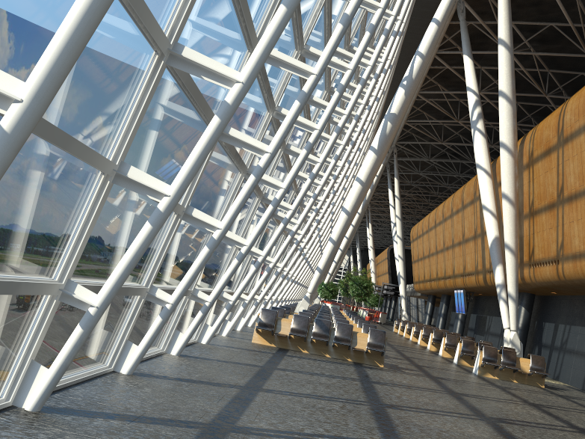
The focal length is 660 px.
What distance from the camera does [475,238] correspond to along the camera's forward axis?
1186 inches

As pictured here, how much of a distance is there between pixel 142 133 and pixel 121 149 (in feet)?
1.57

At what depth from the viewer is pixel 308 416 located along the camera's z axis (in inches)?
296

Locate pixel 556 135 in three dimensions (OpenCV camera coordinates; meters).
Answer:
(7.57, -2.36, 19.43)

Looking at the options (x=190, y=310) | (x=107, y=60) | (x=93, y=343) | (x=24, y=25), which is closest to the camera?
(x=24, y=25)

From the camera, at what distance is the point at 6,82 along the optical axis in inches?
118

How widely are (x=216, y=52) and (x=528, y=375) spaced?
49.1 ft

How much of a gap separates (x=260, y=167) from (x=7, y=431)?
15.0 feet

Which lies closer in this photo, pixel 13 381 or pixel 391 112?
pixel 13 381

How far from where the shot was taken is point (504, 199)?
22783 mm

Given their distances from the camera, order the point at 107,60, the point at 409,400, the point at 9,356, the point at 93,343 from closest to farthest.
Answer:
the point at 107,60 → the point at 9,356 → the point at 93,343 → the point at 409,400

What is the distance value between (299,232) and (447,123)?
38496 millimetres

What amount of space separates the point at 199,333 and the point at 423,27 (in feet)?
71.5

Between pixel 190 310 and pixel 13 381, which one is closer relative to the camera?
pixel 13 381

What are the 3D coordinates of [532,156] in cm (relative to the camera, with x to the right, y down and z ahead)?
(770, -198, 2170)

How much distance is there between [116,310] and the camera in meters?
7.62

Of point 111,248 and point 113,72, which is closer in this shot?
point 113,72

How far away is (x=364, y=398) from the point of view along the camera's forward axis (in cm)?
981

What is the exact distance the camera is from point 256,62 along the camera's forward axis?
18.7 feet

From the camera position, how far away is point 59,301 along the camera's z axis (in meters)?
5.64

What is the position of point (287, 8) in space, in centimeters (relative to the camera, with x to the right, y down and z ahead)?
(-5, -175, 574)

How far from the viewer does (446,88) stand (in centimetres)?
4709

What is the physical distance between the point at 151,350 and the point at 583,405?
10633mm
